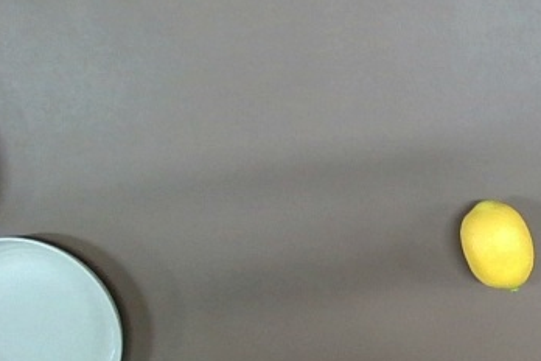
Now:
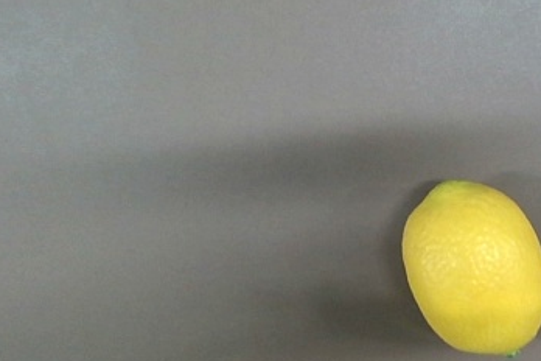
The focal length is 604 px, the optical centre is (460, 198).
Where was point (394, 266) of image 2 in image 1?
[451, 246]
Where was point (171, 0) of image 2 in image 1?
[341, 105]
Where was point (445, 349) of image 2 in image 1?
[478, 292]
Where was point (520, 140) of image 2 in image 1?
[520, 179]
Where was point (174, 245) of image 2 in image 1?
[332, 232]
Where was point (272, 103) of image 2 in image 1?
[391, 158]
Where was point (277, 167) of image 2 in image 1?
[391, 191]
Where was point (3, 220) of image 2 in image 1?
[239, 218]
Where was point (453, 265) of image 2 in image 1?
[487, 242]
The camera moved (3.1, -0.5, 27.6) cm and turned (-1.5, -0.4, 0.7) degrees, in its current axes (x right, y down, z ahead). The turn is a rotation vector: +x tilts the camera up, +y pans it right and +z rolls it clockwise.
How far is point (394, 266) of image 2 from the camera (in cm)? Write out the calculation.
In image 1: (451, 246)
Lens distortion: small
Without the rotation = (451, 246) rotated by (1.5, 0.4, -0.7) degrees = (456, 230)
Shift in x = 456 - 394 = 62 px
Pixels from centre = 456 - 460 = -4 px
Depth = (focal length · move right - pixels from centre · move ahead) / shift = (604 · 3.1 - (-4) · 27.6) / 62 = (1872.4 - (-110.4)) / 62 = 1982.8 / 62 = 32.0 cm
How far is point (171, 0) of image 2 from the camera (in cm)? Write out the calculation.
In image 1: (341, 105)
Lens distortion: small
Without the rotation = (341, 105) rotated by (1.5, 0.4, -0.7) degrees = (344, 90)
Shift in x = 344 - 171 = 173 px
Pixels from centre = 344 - 460 = -116 px
Depth = (focal length · move right - pixels from centre · move ahead) / shift = (604 · 3.1 - (-116) · 27.6) / 173 = (1872.4 - (-3201.6)) / 173 = 5074 / 173 = 29.3 cm
